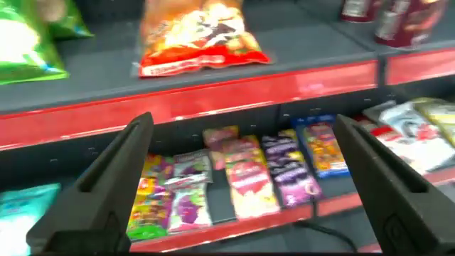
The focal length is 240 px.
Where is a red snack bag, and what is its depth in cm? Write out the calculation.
Pixel: (199, 39)
Endpoints: (141, 38), (255, 38)
Size in the image = 255 − 141 = 114 px
Real size ≈ 15.6 cm
Distance = focal length × real size / size in the image = 240 × 15.6 / 114 = 32.8 cm
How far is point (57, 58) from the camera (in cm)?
32.3
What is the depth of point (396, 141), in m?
0.713
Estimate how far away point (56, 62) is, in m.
0.320
